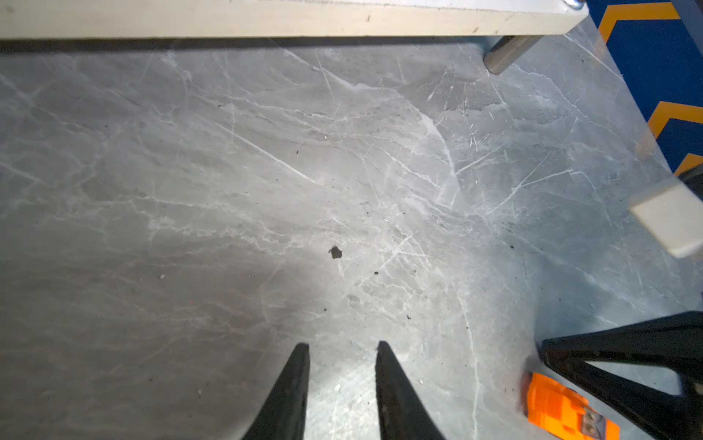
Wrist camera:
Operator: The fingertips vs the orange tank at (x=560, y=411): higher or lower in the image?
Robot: The fingertips are higher in the image.
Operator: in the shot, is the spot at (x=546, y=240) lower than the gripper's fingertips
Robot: No.
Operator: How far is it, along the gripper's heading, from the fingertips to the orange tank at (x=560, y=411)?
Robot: Around 2.2 cm to go.
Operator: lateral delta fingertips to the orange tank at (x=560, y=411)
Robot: I'd say 13.6 cm right.
